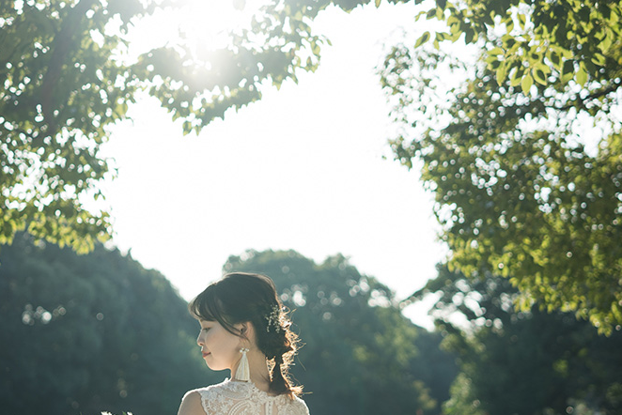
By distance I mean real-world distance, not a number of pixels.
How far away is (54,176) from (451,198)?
5501 millimetres

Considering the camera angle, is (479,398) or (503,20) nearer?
(503,20)

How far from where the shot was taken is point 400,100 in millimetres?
12648

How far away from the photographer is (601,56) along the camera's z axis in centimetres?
703

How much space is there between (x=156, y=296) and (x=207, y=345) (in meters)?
49.0

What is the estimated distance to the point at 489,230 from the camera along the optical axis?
11520 mm

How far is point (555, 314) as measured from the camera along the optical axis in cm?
4122

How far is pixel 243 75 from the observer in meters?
7.99

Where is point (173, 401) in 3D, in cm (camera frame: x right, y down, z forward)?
(-809, 1141, 4765)

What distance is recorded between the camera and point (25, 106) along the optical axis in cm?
734

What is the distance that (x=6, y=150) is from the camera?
8.19 meters

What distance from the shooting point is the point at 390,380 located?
186 feet

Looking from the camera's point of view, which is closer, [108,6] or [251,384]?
[251,384]

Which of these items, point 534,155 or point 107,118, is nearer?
point 107,118

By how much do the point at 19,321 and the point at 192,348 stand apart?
10.8m

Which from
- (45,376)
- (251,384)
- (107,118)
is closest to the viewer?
(251,384)

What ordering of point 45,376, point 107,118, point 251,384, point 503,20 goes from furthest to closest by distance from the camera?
point 45,376, point 107,118, point 503,20, point 251,384

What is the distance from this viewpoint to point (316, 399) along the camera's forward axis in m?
53.4

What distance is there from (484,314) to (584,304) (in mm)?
31858

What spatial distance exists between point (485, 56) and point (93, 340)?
3873cm

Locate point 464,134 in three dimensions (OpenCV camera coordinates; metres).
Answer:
(2.09, -0.99, 11.58)

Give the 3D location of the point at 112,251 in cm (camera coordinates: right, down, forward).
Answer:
(-1226, 270, 4987)

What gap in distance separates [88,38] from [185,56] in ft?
3.54
